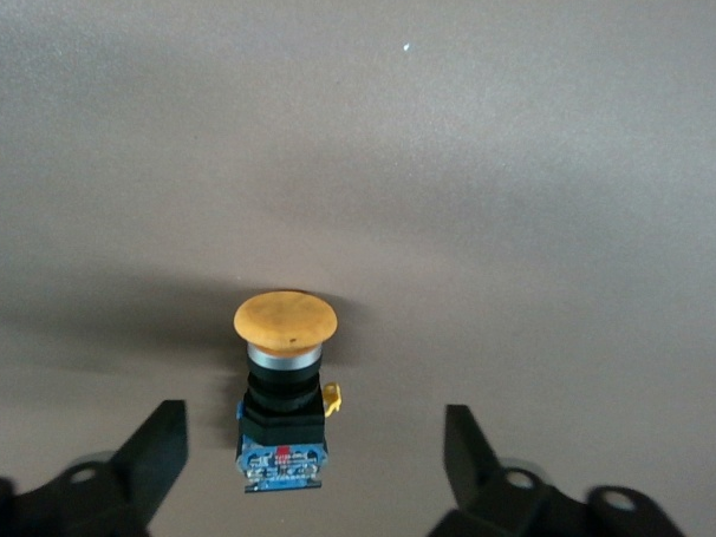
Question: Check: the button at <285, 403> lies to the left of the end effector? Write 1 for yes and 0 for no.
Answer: 1

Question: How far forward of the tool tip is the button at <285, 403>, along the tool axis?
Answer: 0.011 meters.

